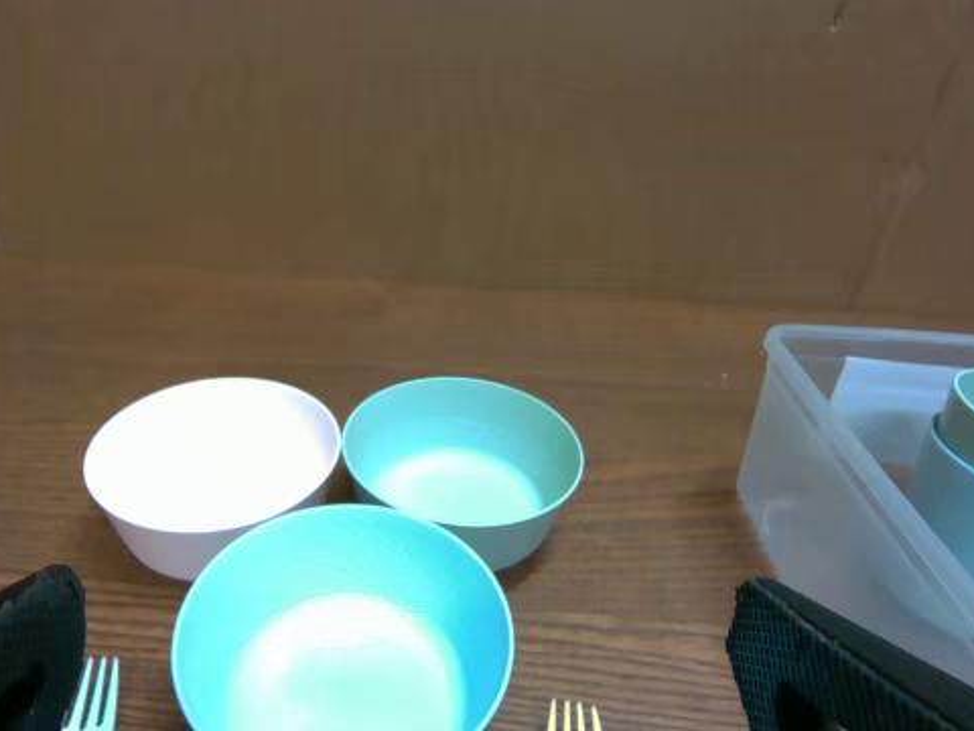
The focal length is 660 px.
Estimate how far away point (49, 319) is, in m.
0.526
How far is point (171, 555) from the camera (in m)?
0.281
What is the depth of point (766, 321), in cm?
58.0
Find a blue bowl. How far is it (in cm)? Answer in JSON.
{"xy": [345, 632], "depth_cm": 27.8}
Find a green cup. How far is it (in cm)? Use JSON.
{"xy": [463, 453], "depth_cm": 38.6}
